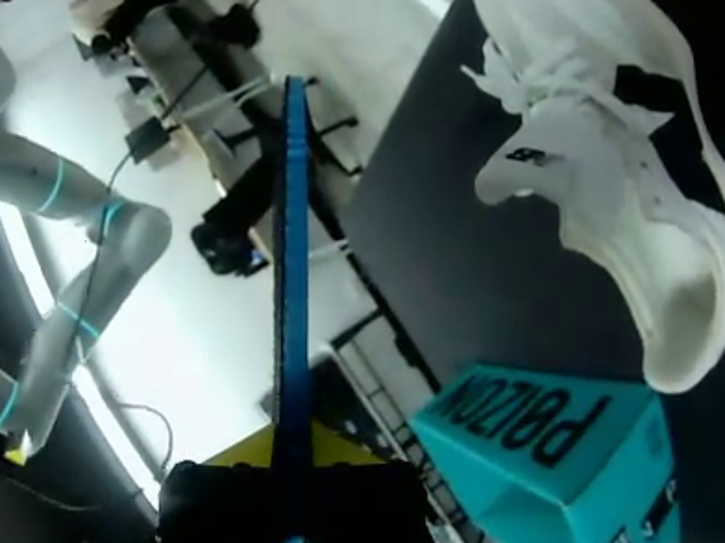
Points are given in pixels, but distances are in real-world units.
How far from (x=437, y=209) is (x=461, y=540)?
353.2cm

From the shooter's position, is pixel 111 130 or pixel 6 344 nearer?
pixel 6 344

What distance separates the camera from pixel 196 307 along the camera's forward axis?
2.944 meters

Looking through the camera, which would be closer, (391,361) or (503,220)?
(503,220)

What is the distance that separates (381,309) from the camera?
3.288 metres

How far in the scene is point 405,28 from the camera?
1.312 m

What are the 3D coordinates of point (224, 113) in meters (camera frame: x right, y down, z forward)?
(-1.128, -1.362, 2.984)

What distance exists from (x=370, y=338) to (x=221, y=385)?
129.5cm

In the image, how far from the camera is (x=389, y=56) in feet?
4.938

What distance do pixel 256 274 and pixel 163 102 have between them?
1.739 meters

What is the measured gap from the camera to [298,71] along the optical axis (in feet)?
7.314

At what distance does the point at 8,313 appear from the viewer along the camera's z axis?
86.44 inches

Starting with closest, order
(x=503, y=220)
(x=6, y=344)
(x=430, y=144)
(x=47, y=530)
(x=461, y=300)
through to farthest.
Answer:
(x=503, y=220), (x=430, y=144), (x=461, y=300), (x=47, y=530), (x=6, y=344)

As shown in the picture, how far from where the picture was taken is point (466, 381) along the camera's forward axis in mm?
622

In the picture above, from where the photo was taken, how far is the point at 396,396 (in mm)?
3232

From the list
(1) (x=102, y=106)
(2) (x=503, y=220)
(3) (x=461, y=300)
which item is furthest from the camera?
(1) (x=102, y=106)

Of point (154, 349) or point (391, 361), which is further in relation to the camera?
point (391, 361)

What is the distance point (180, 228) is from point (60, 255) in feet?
3.953

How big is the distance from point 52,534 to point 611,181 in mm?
3354

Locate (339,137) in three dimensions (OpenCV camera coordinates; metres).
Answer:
(-0.127, -0.842, 2.359)

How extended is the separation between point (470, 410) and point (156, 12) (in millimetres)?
4615

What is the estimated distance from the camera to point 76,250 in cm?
276.1

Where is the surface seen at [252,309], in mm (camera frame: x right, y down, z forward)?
(-882, 307, 3052)
